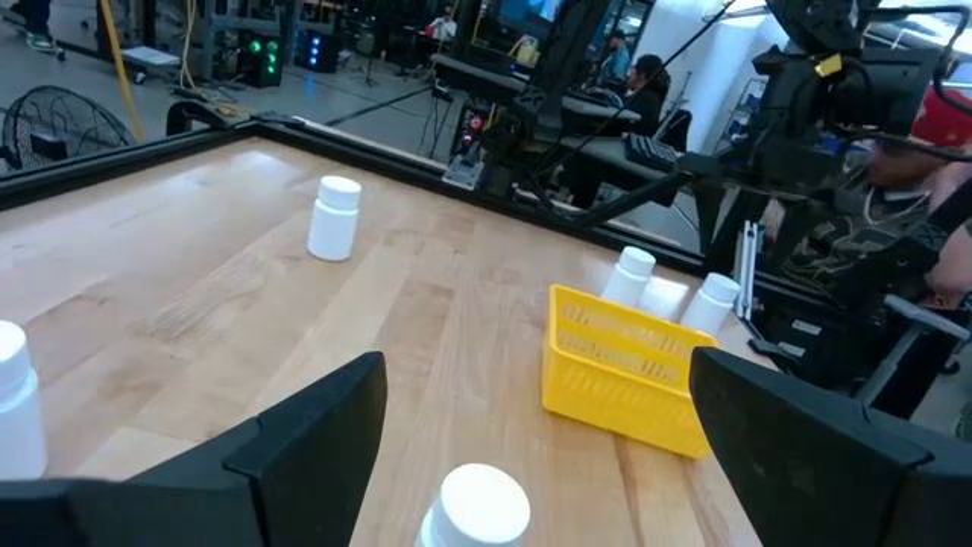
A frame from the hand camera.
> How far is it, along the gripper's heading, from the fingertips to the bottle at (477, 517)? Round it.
4 cm
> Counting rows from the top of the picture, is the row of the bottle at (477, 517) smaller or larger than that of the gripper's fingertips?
larger
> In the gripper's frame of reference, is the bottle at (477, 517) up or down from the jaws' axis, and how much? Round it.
9 cm down
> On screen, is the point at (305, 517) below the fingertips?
yes
